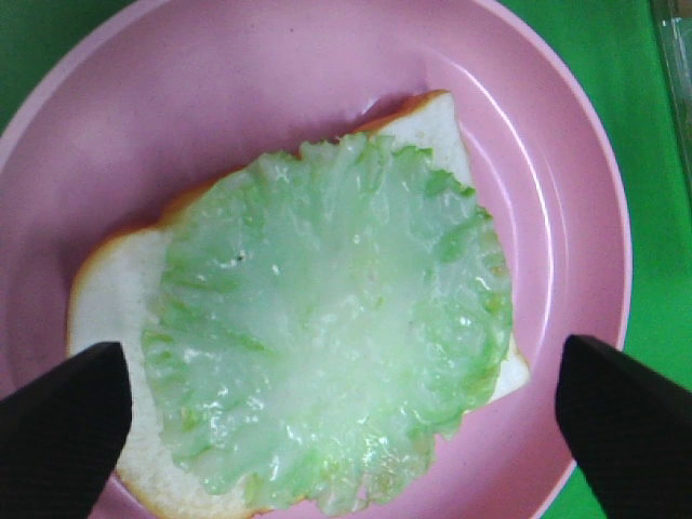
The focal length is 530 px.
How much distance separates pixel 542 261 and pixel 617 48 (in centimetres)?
9.5

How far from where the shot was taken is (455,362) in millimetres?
174

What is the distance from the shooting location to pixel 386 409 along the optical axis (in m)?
0.169

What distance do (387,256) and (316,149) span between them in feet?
0.126

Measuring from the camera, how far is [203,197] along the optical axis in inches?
5.62

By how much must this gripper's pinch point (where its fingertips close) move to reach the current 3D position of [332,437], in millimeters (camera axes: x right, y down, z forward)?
(-3, 30, 43)

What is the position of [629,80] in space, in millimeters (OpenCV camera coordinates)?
(120, -65, 225)

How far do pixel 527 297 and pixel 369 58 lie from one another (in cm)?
10.9

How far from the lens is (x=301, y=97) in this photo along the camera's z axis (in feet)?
0.555

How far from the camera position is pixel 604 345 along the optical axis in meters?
0.113

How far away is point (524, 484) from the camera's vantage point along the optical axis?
0.200 m

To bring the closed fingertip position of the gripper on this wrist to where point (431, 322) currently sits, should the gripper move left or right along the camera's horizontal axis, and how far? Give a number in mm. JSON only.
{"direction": "right", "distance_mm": 28}

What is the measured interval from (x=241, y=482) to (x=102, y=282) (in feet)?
0.231

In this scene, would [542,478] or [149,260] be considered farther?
[542,478]

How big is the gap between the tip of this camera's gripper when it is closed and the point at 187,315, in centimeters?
4.8

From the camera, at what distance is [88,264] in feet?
0.455

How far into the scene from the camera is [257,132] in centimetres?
16.6

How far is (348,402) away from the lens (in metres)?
0.164

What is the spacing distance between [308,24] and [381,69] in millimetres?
28

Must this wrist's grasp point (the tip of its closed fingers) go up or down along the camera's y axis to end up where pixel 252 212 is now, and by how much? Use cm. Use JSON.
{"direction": "up", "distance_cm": 3.8}

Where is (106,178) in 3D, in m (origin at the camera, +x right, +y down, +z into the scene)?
(-0.065, -0.016, 0.147)

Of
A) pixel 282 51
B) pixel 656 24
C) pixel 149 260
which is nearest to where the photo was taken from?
pixel 149 260

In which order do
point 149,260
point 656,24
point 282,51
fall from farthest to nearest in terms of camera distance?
point 656,24
point 282,51
point 149,260

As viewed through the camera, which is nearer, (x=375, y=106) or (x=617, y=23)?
(x=375, y=106)

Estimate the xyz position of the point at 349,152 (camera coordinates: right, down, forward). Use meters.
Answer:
(0.002, -0.024, 0.154)

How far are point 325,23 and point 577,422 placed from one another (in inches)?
4.99

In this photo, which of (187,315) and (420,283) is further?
(420,283)
